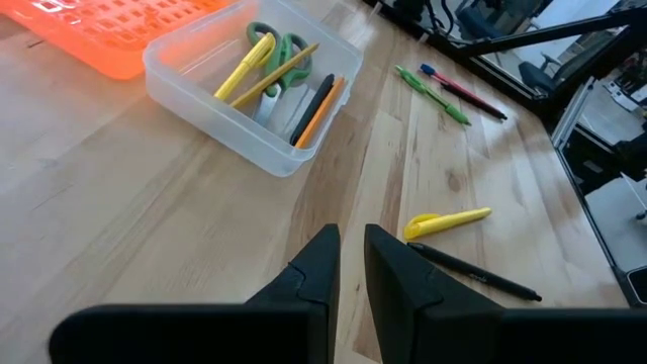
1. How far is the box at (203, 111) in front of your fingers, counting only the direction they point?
The remaining forward travel before the fingers are even with the box at (203, 111) is 5.1 in.
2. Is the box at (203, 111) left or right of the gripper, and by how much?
The arm's lateral step to align the jaws with the box at (203, 111) is 3.7 in left.
